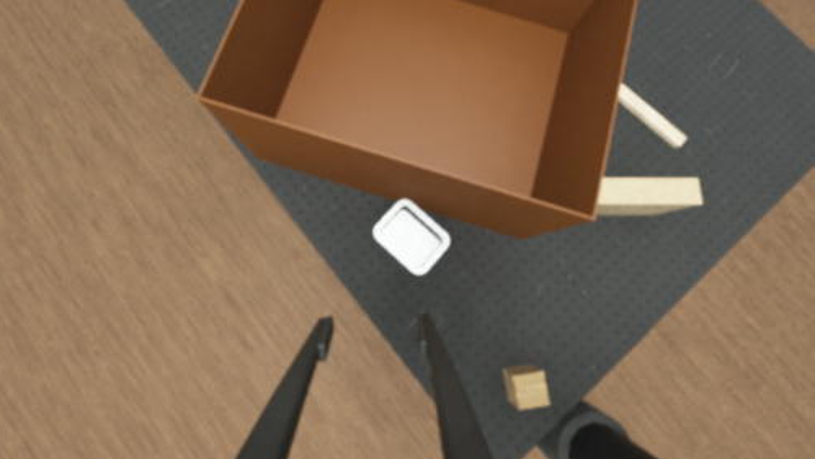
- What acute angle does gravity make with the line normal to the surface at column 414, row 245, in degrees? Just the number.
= 0
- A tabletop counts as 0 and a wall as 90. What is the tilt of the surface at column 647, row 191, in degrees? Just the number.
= 0
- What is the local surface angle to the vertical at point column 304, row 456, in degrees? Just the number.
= 90
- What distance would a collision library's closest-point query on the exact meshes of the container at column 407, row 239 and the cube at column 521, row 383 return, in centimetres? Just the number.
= 15.4
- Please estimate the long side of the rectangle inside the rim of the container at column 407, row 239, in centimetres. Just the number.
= 6.7
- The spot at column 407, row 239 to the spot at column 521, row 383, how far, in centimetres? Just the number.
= 21.1
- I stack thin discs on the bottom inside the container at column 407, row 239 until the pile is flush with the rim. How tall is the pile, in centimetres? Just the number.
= 3.7
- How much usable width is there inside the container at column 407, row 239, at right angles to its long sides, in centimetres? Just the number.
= 4.8
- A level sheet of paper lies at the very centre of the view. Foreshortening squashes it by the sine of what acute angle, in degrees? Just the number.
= 81
